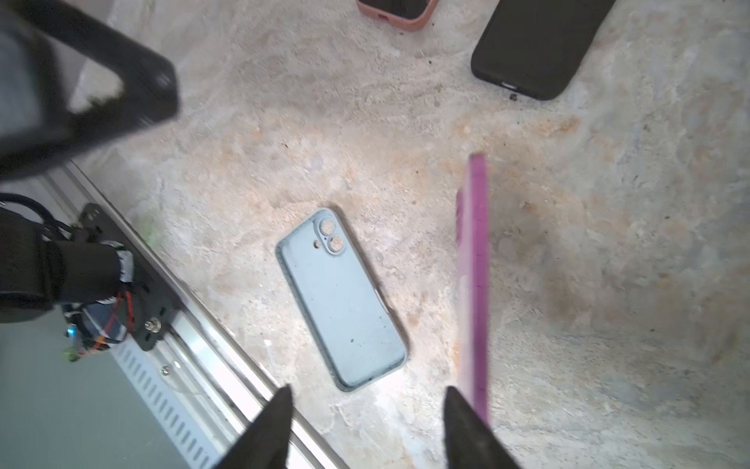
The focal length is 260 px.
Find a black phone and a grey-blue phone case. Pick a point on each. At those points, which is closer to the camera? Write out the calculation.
Black phone: pixel (537, 36), depth: about 19.9 cm
Grey-blue phone case: pixel (345, 311), depth: about 24.3 cm
Comparison: 19.9 < 24.3
Closer to the camera: black phone
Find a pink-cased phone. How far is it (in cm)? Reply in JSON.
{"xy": [410, 25], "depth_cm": 23.0}
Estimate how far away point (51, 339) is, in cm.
36.0
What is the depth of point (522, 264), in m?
0.20
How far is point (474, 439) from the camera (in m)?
0.07
